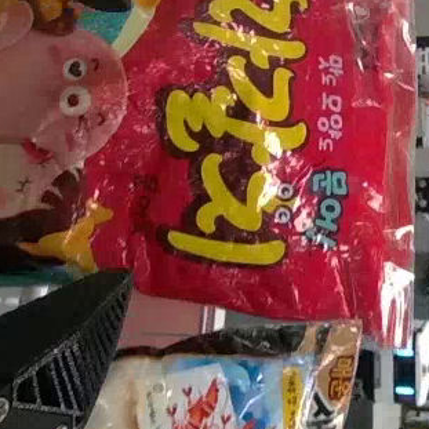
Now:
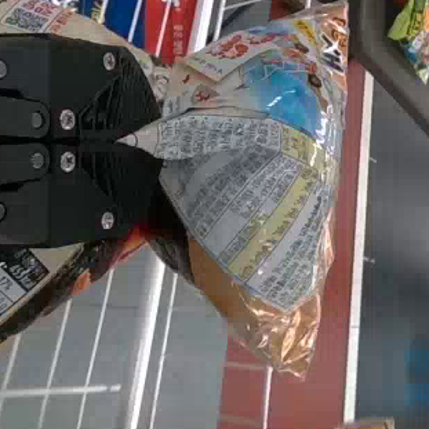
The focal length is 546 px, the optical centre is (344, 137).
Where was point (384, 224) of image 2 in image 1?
hidden
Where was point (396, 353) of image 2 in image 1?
hidden
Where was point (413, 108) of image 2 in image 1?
hidden
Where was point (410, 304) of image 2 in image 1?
hidden
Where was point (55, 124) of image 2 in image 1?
moved
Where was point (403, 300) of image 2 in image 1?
hidden
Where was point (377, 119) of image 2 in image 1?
hidden
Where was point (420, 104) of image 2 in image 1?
hidden
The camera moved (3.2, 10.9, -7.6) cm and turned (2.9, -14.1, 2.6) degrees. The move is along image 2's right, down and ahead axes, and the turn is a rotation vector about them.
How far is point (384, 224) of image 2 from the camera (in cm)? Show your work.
Match in image 1: hidden, so can't triangulate
Estimated depth ≈ 299.9 cm
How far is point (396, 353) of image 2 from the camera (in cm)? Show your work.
Match in image 1: hidden, so can't triangulate
Estimated depth ≈ 296.1 cm
